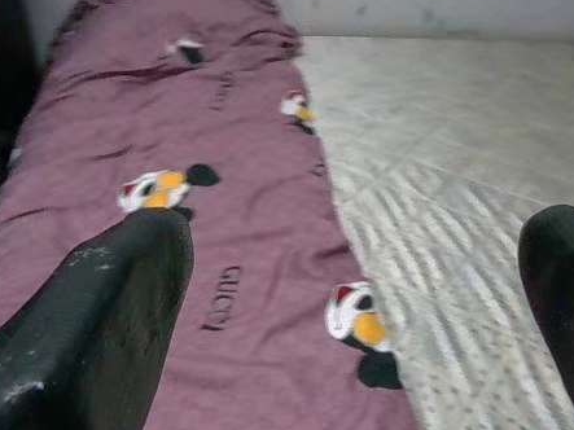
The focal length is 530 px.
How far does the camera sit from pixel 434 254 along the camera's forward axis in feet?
2.186

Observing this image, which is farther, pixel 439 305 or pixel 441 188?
pixel 441 188

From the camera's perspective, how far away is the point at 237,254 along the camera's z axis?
62.8cm

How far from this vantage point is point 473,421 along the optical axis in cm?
48.3

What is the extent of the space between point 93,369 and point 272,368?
454mm

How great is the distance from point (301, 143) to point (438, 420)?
1.586 ft

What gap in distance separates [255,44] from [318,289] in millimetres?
680

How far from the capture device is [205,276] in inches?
23.61

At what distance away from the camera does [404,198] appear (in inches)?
29.96

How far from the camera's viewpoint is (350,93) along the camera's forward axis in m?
1.046

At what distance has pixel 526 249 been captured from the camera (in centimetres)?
9.5

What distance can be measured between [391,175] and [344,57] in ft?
1.629

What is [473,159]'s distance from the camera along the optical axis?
2.809 ft

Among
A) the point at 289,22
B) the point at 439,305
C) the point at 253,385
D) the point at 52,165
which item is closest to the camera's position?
the point at 253,385

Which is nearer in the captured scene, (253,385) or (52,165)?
(253,385)

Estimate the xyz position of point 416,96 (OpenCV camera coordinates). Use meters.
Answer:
(0.264, -0.242, 1.052)

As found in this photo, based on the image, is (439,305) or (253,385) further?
(439,305)

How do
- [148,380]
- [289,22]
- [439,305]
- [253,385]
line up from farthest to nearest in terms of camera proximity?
1. [289,22]
2. [439,305]
3. [253,385]
4. [148,380]

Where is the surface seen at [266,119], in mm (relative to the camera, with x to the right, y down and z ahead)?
(-34, -159, 885)

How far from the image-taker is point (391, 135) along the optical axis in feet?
3.001

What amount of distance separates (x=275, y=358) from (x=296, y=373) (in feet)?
0.086

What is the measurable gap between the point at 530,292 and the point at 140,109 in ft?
2.847

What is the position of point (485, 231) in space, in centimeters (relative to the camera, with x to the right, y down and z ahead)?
(27.4, 2.3, 70.8)
